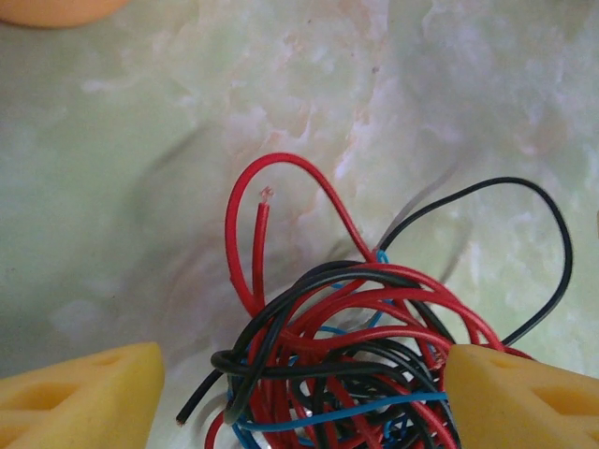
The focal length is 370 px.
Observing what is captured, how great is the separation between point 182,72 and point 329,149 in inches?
2.90

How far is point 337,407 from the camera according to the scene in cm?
13.1

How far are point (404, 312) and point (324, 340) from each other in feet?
0.124

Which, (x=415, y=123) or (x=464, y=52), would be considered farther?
(x=464, y=52)

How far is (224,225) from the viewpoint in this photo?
15.0 centimetres

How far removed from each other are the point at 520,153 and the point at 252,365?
0.689 feet

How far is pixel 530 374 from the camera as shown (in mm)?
73

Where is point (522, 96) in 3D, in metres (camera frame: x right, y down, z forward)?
(0.146, -0.083, 0.238)

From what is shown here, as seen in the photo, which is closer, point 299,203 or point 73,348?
point 73,348

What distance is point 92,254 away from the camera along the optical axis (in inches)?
5.14

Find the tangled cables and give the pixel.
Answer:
(346, 366)

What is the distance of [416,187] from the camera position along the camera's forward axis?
191 mm

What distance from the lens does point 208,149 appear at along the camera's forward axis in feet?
0.505

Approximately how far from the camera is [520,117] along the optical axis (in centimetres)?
23.3

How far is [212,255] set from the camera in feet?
0.480

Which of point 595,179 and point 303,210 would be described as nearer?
point 303,210

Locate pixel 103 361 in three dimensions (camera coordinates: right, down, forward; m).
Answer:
(-0.042, 0.029, 0.078)

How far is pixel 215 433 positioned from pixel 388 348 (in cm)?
7.0
